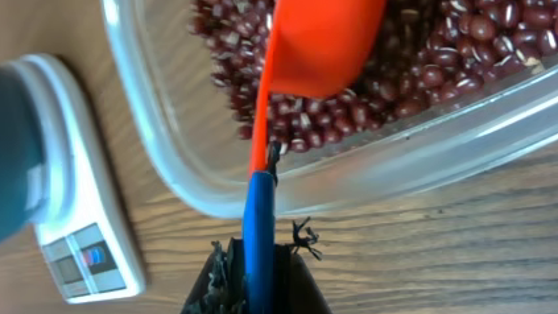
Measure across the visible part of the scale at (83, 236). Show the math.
Real size ~ 21.1 cm
Edges: (23, 57), (106, 300)
Apparent size = sqrt((106 - 23)**2 + (300 - 57)**2) = 257 px
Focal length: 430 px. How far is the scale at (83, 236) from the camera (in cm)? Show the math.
Depth = focal length * real size / apparent size = 430 * 21.1 / 257 = 35.3 cm
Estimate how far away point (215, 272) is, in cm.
8.0
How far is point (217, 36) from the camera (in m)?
0.174
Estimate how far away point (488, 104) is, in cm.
12.2
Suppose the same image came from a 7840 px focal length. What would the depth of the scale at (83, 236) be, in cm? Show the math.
Depth = focal length * real size / apparent size = 7840 * 21.1 / 257 = 643.7 cm
